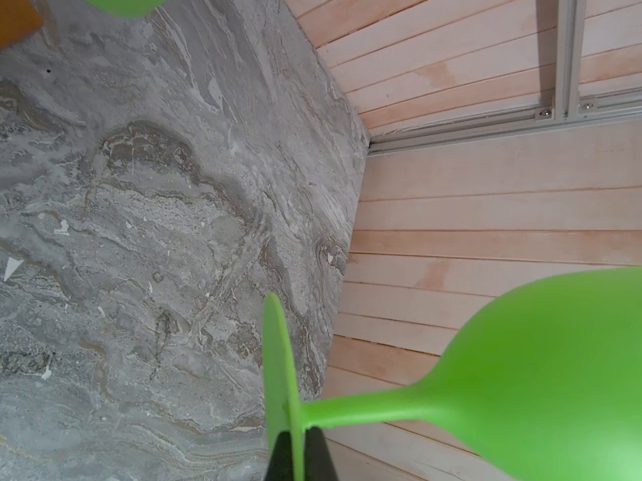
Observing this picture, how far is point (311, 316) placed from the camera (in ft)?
2.082

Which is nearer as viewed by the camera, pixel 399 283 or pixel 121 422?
pixel 121 422

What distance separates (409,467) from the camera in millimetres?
623

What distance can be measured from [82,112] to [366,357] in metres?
0.633

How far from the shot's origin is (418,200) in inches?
31.22

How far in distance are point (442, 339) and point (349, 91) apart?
0.515m

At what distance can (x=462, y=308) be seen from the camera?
0.673m

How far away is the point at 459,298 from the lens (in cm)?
68.2

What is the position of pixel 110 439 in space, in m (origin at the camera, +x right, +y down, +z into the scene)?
(-0.219, 0.193, 0.331)

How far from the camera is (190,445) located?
414 millimetres

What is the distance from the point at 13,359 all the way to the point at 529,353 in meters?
0.365

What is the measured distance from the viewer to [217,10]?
44.5 cm

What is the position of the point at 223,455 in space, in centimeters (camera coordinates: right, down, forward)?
(-13.8, 28.2, 45.8)

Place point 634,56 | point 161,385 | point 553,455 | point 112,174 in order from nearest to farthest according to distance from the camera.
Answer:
1. point 553,455
2. point 112,174
3. point 161,385
4. point 634,56

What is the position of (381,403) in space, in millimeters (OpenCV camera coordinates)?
(19, 50, 111)

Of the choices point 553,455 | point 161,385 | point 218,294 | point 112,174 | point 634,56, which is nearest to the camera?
point 553,455

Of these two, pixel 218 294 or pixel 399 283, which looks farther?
pixel 399 283

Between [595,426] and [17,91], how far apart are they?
40.5 centimetres

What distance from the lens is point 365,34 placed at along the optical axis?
0.624 meters

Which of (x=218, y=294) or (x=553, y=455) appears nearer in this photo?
(x=553, y=455)

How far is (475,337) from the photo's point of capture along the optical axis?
11.4 centimetres

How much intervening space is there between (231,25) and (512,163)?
0.577m
